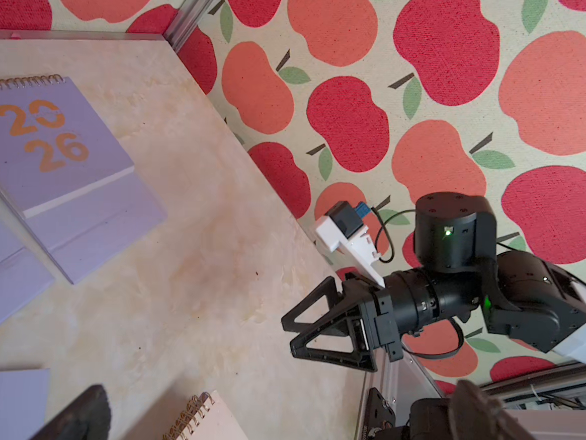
Q1. In a left-right flipped copy of this image, is the lilac calendar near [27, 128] to the left or right of the gripper?
[A] left [B] right
A1. [B] right

Q2. Would a small rightward shift of the gripper, as seen by the wrist camera, take it toward or away from the lilac calendar?
[A] toward [B] away from
A2. [B] away from

